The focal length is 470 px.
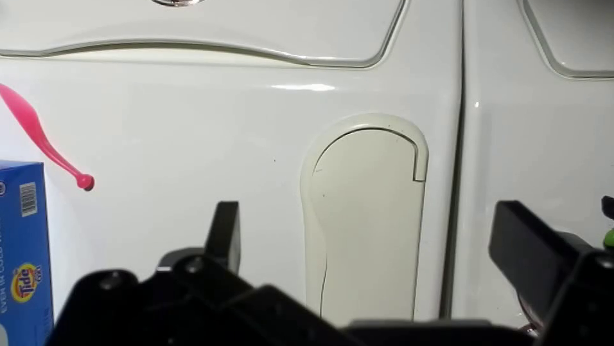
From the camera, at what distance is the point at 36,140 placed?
58.0 centimetres

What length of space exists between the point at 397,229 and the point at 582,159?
195 millimetres

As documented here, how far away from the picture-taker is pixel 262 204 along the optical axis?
1.799ft

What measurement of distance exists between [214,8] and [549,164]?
1.304 feet

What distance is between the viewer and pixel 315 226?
0.539 metres

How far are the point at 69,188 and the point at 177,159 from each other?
0.509ft

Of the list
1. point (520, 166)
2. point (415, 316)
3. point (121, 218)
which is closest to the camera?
point (520, 166)

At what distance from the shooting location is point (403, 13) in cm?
51.1

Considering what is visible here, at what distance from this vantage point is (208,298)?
10.3cm

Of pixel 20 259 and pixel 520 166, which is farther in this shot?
pixel 20 259

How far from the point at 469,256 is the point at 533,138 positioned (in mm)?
140

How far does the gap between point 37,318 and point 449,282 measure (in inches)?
20.19

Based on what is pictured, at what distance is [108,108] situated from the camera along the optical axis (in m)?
0.557

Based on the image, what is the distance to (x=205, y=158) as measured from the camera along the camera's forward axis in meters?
0.550

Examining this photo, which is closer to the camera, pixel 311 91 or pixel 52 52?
pixel 311 91

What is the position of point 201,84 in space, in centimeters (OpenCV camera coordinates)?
(-12.1, -10.1, 53.3)

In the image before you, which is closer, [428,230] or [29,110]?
[428,230]

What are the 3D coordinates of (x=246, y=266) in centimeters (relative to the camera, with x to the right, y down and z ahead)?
(-7.2, 11.2, 56.4)

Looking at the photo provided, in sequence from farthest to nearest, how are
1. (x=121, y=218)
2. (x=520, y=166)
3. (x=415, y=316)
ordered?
(x=121, y=218)
(x=415, y=316)
(x=520, y=166)

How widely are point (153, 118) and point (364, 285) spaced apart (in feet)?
1.026

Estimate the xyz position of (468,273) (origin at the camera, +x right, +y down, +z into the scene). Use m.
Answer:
(0.173, 0.108, 0.523)

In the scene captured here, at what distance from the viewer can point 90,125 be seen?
56.5 centimetres

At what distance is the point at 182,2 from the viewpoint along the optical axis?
53.9cm
